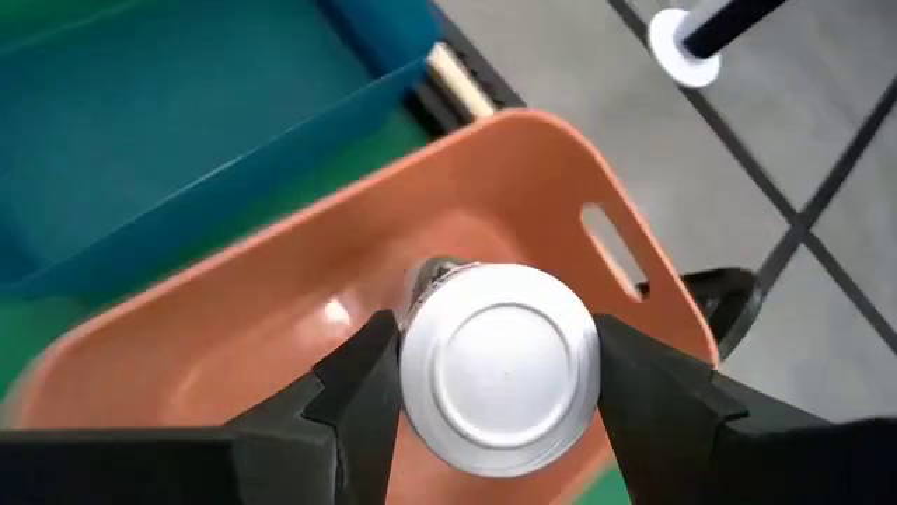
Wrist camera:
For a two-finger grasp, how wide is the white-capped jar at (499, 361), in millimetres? Approximately 41 mm.
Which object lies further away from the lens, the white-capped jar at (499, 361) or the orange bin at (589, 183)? The orange bin, by depth.
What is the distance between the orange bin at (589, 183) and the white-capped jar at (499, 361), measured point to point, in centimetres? They're about 12.4 cm apart.
